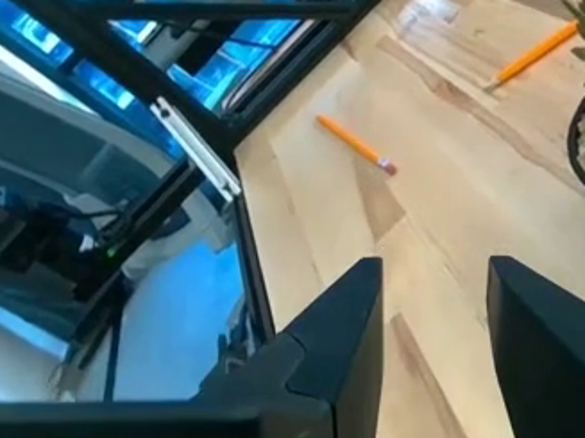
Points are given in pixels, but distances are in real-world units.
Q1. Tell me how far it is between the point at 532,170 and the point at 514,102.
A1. around 72 mm

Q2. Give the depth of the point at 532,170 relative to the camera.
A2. around 339 mm

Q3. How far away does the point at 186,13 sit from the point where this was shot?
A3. around 665 mm

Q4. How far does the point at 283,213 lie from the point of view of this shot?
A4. around 550 mm

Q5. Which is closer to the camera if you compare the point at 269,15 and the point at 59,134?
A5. the point at 269,15

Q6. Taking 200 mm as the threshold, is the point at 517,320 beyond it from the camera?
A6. no

